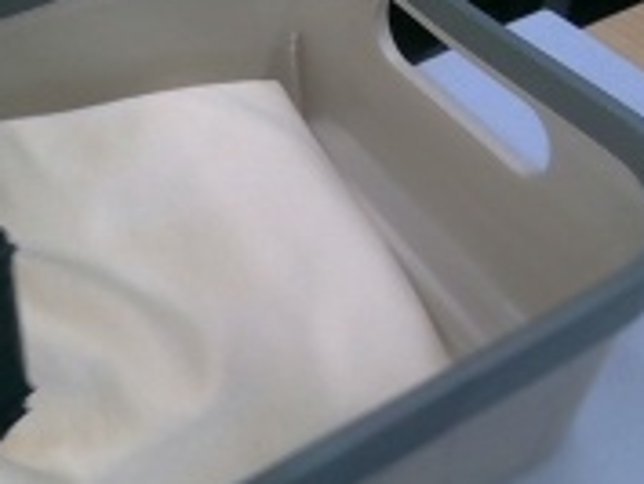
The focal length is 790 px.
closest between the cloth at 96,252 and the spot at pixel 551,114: The spot at pixel 551,114
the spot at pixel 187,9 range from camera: 28.2cm
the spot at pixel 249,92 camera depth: 28.3cm
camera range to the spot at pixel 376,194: 29.0cm
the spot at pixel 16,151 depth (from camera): 24.6cm
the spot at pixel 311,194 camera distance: 25.4cm
